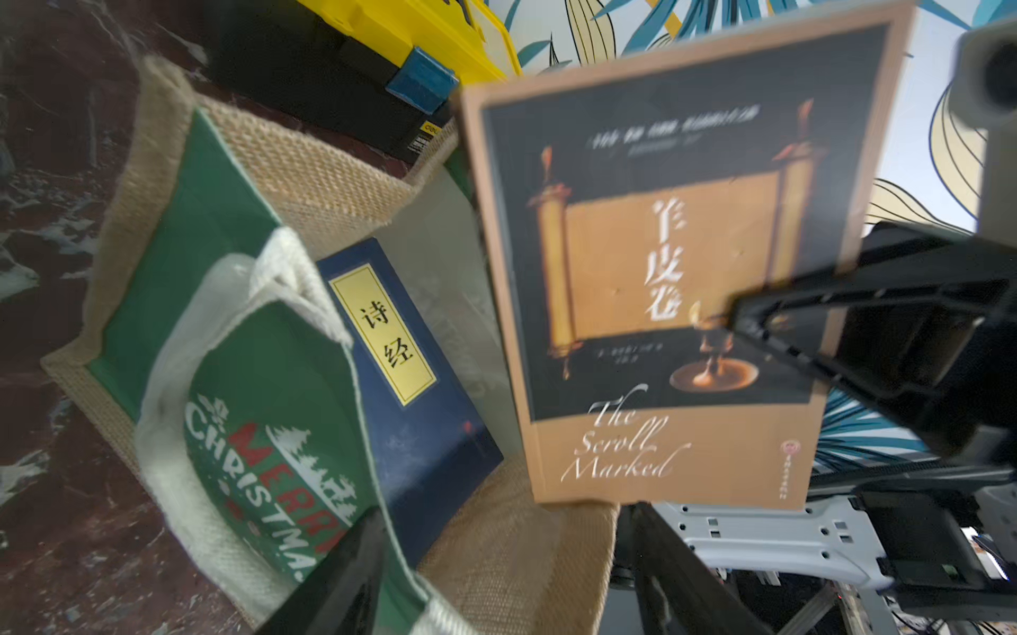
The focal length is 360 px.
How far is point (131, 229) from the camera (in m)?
0.135
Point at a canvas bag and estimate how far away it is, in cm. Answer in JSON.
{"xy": [333, 197], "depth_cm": 15.4}
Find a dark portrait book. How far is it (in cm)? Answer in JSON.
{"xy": [672, 173], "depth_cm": 13.5}
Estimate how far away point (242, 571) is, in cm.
15.4
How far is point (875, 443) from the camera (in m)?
0.554
